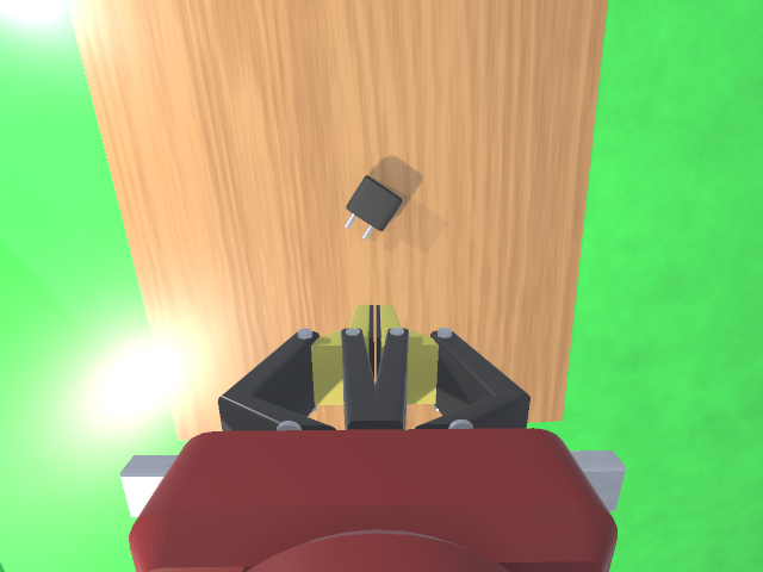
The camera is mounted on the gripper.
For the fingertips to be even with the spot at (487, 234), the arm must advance 23.2 cm.
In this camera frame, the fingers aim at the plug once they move up.
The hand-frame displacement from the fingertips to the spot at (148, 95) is 19.3 cm to the left, 11.2 cm up and 23.4 cm forward.
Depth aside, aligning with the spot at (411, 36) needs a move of 3.2 cm to the right and 15.8 cm up.
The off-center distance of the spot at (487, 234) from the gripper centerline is 10.8 cm to the right.
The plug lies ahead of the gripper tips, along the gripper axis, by 20.8 cm.
